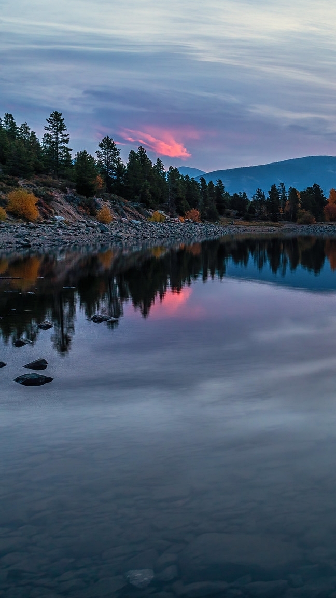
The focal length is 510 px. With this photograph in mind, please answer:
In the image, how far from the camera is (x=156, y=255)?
50688 millimetres

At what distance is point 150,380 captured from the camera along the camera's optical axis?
12.0m

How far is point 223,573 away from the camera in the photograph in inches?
216

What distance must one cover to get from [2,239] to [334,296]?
42.5 m

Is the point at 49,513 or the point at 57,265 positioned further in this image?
the point at 57,265

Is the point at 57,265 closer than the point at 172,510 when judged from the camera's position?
No

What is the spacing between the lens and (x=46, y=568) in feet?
18.2

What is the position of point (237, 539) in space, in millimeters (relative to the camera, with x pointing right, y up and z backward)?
(823, -2829, -6000)

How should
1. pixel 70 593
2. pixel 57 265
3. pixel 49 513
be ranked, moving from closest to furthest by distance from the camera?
pixel 70 593
pixel 49 513
pixel 57 265

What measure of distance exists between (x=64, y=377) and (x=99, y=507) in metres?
5.86

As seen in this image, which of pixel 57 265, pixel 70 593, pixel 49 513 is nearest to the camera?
pixel 70 593

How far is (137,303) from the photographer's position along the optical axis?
2403 centimetres

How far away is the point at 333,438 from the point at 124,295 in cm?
1853

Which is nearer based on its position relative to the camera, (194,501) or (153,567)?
(153,567)

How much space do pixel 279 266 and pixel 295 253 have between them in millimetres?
15287

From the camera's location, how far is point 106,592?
524 centimetres

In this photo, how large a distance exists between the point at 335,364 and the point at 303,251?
4900 cm

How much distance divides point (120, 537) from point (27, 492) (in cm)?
166

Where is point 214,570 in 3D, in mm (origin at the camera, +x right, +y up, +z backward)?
(504, -2942, -5523)

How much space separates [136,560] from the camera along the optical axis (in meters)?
5.66

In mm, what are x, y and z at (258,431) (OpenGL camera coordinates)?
(1584, -2320, -8906)

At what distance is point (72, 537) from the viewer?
6062 millimetres

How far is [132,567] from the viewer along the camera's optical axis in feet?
18.3
